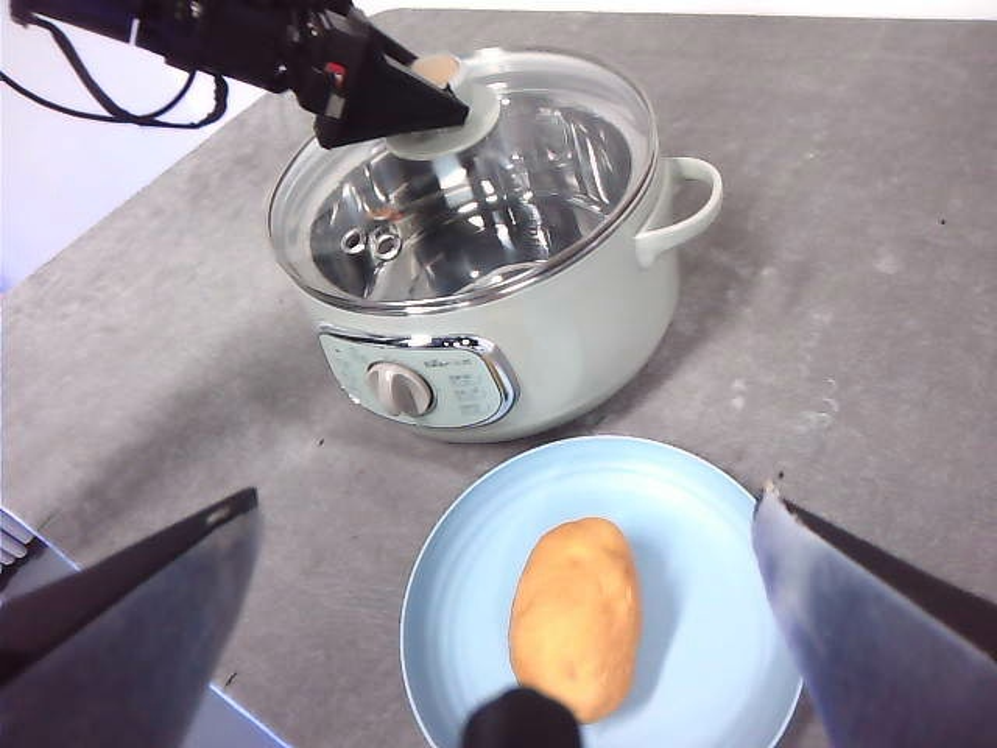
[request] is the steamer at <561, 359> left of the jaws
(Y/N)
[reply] N
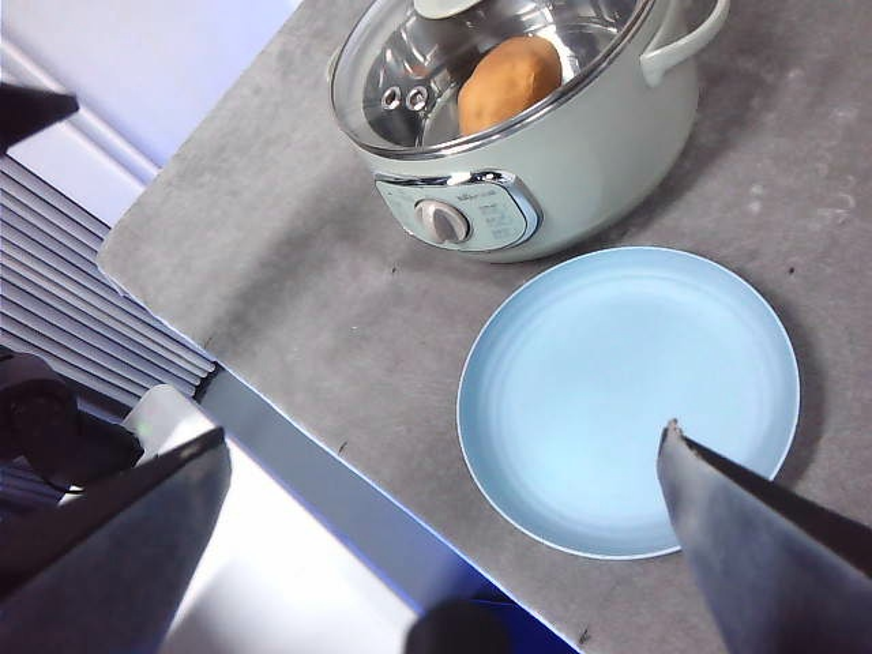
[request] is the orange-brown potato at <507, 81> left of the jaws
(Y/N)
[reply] N
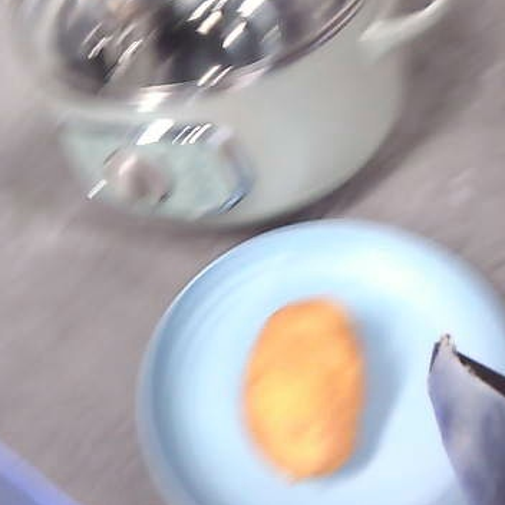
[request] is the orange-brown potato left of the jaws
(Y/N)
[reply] N
